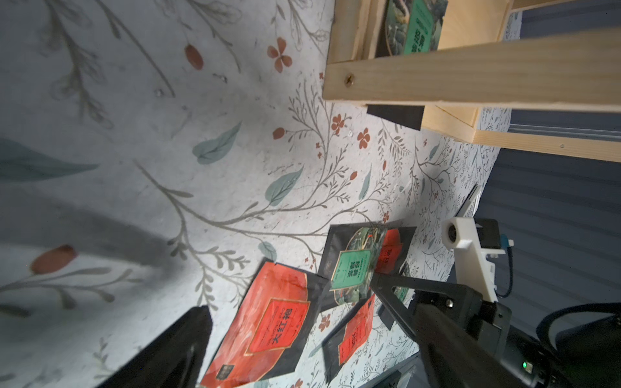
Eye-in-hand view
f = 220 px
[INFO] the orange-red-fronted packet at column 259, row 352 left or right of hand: Left.
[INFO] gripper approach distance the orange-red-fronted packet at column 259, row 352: 1.1 inches.
